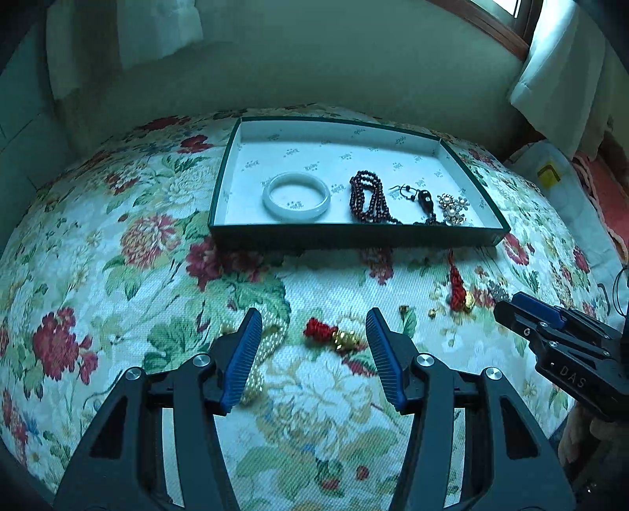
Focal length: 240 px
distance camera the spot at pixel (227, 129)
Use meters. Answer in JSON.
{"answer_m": 0.372}
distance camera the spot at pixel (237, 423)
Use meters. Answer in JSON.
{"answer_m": 0.125}
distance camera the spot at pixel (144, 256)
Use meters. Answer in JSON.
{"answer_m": 0.189}
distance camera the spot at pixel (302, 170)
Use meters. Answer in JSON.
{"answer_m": 0.283}
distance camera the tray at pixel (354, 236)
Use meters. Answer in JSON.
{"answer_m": 0.203}
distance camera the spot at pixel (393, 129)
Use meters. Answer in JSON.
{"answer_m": 0.333}
